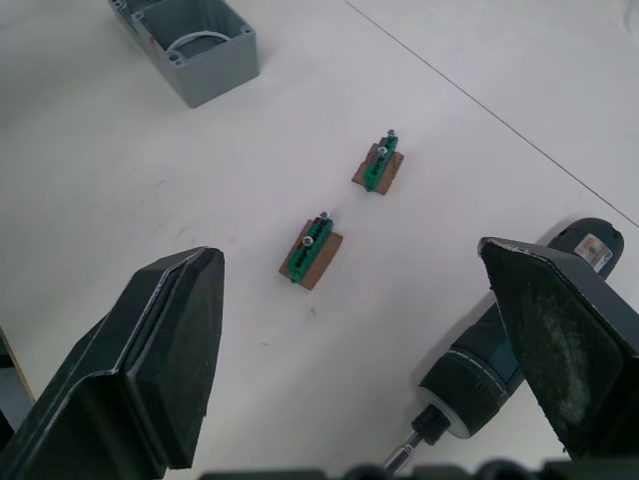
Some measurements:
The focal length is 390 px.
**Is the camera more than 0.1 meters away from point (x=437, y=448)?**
Yes

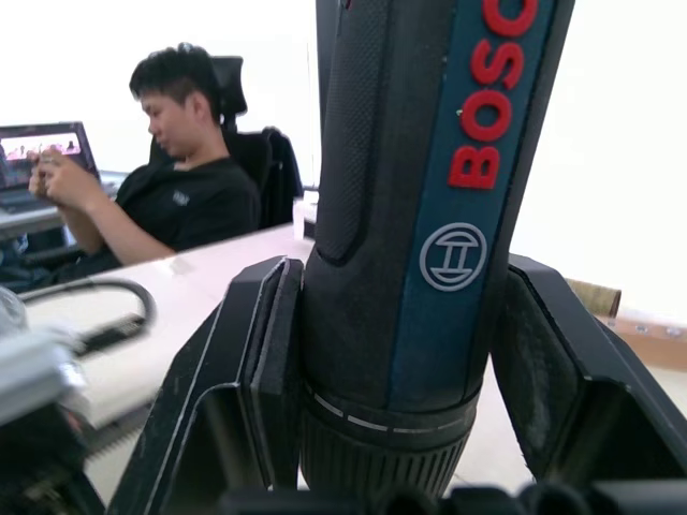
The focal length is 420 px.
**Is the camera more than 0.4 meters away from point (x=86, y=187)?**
Yes

